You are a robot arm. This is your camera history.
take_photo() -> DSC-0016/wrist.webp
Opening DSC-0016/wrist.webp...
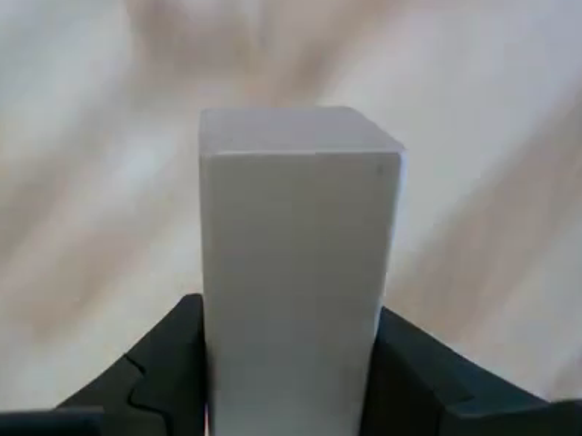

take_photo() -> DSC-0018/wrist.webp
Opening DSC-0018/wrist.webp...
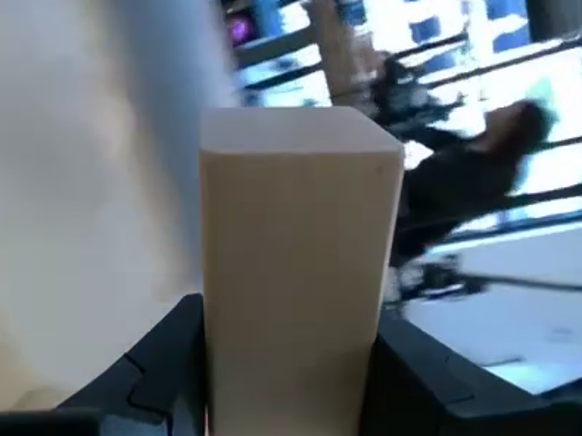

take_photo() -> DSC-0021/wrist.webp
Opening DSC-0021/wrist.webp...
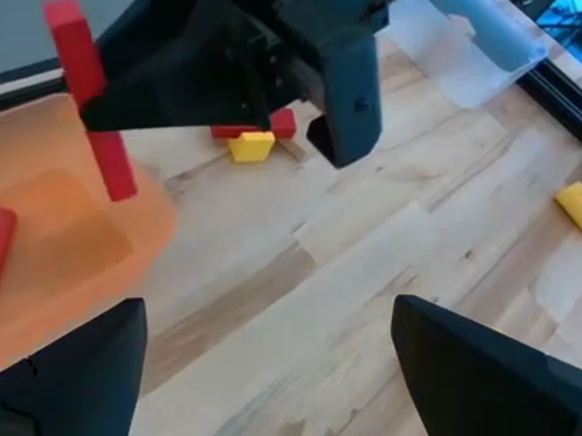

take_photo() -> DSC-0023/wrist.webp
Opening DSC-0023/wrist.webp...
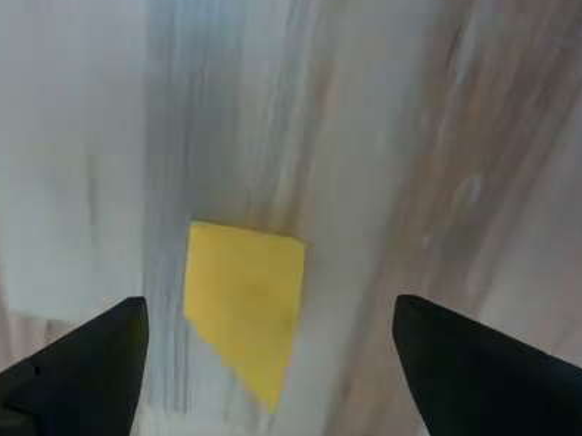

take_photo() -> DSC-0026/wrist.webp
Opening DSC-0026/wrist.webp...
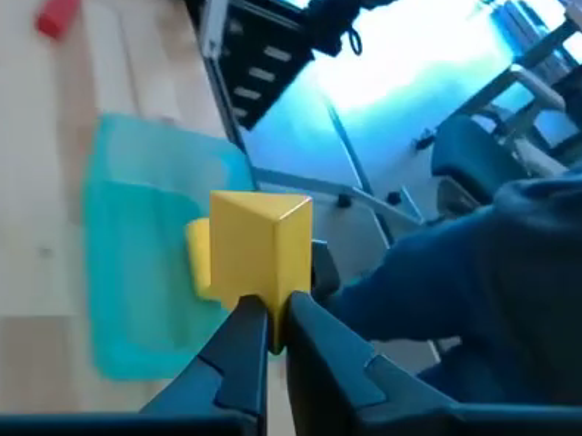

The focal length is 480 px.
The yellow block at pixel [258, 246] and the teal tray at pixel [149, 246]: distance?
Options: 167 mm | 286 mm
286 mm
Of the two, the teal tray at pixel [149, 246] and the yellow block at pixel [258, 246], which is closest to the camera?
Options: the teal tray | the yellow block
the yellow block
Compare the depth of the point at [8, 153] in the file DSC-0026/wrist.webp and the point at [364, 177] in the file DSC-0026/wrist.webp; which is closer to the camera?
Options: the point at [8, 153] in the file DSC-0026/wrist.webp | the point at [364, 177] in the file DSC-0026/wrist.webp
the point at [8, 153] in the file DSC-0026/wrist.webp
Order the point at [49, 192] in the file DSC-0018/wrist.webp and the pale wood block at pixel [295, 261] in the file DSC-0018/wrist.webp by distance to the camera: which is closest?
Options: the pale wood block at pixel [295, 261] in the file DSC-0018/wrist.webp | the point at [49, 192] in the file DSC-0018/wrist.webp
the pale wood block at pixel [295, 261] in the file DSC-0018/wrist.webp
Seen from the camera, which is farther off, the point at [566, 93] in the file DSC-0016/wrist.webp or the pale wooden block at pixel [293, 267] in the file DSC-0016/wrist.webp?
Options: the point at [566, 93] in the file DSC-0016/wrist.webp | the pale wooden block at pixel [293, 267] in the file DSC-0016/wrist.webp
the point at [566, 93] in the file DSC-0016/wrist.webp
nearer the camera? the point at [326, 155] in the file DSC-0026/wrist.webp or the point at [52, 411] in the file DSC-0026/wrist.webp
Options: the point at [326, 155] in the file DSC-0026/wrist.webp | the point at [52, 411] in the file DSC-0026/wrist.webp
the point at [52, 411] in the file DSC-0026/wrist.webp
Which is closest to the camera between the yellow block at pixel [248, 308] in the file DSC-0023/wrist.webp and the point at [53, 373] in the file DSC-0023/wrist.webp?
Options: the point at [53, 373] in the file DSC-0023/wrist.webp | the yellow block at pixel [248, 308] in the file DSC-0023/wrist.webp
the point at [53, 373] in the file DSC-0023/wrist.webp
